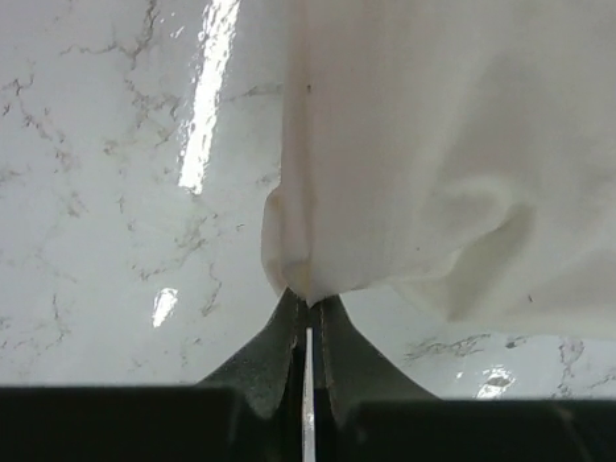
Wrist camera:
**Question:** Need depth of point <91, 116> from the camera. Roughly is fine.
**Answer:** About 19 centimeters from the camera.

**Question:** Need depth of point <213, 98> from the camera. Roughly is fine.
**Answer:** About 19 centimeters from the camera.

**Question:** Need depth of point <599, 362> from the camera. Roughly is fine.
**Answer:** About 24 centimeters from the camera.

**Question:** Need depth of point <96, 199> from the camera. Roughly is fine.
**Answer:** About 21 centimeters from the camera.

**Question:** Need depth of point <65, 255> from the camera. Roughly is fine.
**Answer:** About 22 centimeters from the camera.

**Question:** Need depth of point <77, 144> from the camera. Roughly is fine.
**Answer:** About 20 centimeters from the camera.

